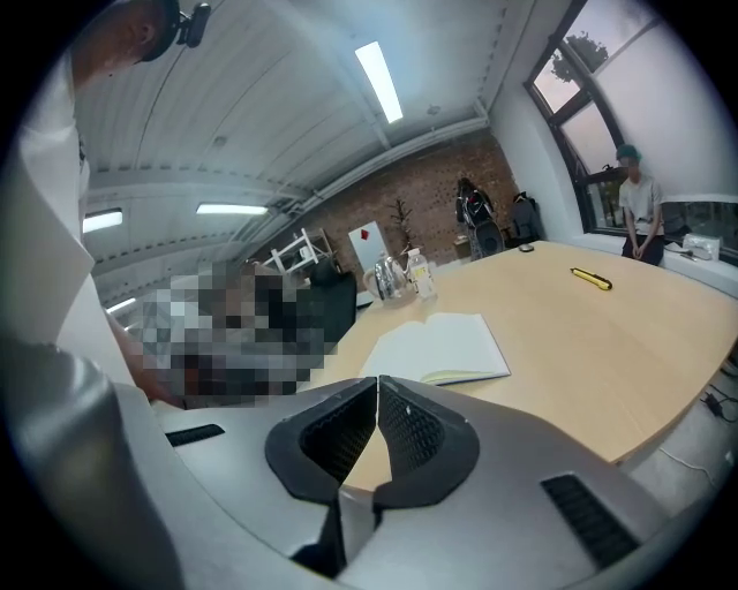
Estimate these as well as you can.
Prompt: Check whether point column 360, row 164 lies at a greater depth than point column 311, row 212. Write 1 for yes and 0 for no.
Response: 0

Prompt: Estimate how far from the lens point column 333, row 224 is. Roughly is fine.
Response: 3.5 m.

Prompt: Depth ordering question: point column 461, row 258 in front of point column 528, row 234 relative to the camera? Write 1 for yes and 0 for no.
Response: 0

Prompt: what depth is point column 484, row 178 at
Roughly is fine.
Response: 2.5 m.

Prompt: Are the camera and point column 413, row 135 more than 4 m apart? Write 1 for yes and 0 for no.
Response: 0

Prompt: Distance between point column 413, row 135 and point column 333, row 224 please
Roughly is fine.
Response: 2.3 m.

